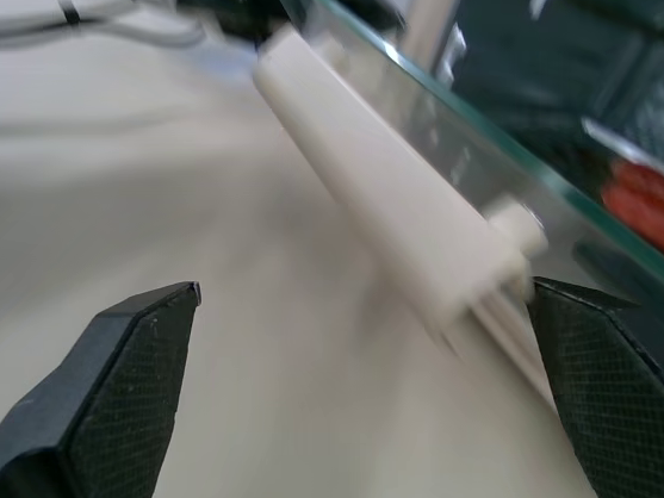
The point at <451, 20> and the point at <161, 398> differ in depth, and the closer of them is the point at <161, 398>.
Going straight from the point at <107, 362> to the point at <161, 398> covers 17 mm.
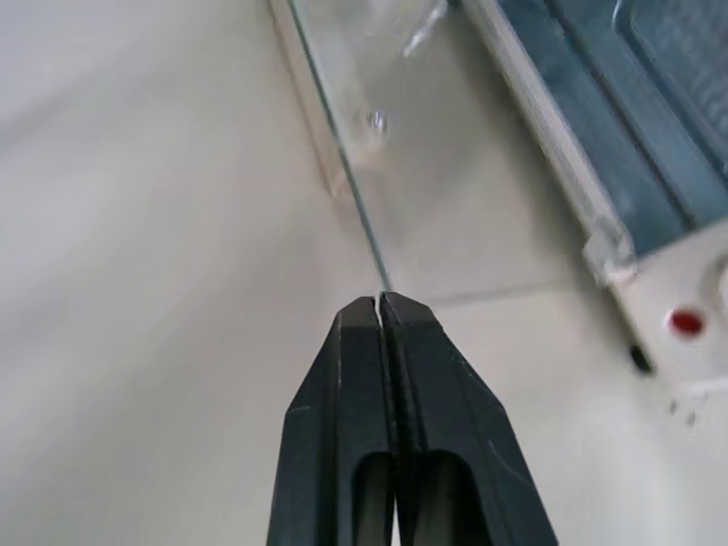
The point at <462, 389> and the point at <666, 395> differ in depth, and the closer of them is the point at <462, 389>.
Going straight from the point at <286, 477> to the point at <354, 370> covers 18 mm.
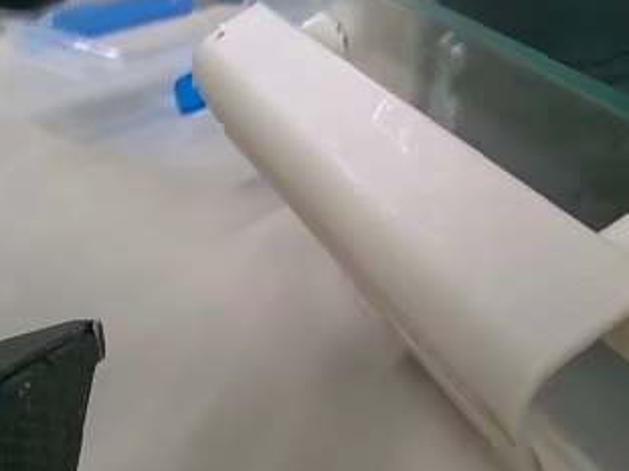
The point at <227, 383> and the point at <482, 379> differ in depth, and the closer of them is the point at <482, 379>.
Going straight from the point at <541, 247> to the point at <227, 383> covers 239 mm.
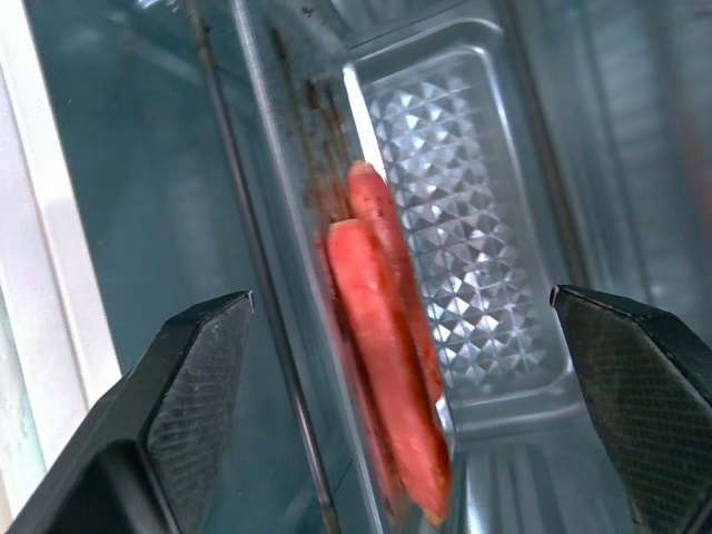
The point at <378, 217> and the point at <344, 246> differ in depth, and the closer of them is the point at <344, 246>.
Going straight from the point at <362, 297> to the point at <429, 443> covers 58 mm.
